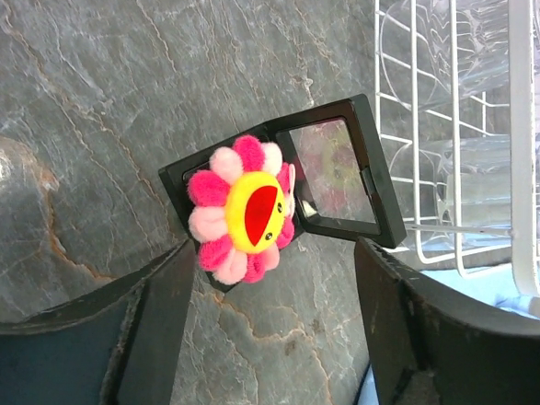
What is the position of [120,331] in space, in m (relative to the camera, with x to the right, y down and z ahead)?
(-0.033, 0.029, 0.079)

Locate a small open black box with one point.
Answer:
(337,182)

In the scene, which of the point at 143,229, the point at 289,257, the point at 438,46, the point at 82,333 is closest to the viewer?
the point at 82,333

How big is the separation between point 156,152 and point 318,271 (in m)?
0.13

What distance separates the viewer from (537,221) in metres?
0.20

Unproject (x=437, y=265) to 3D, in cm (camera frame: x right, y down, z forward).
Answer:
(16.4, 6.1, 34.5)

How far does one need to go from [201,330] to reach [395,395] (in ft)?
0.36

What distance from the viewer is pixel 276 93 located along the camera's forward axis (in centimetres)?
22.1

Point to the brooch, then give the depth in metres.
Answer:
(242,209), 0.163 metres

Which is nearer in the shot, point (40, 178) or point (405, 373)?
point (405, 373)

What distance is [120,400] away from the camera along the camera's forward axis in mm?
79

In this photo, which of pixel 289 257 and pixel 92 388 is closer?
pixel 92 388

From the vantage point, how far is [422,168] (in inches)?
10.40

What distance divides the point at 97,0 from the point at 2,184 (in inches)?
3.44

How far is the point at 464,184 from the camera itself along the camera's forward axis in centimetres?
24.1

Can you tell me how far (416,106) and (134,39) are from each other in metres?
0.17

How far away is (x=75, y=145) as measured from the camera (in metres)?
0.15

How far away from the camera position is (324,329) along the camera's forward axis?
0.24m

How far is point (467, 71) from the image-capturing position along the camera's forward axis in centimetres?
25.6
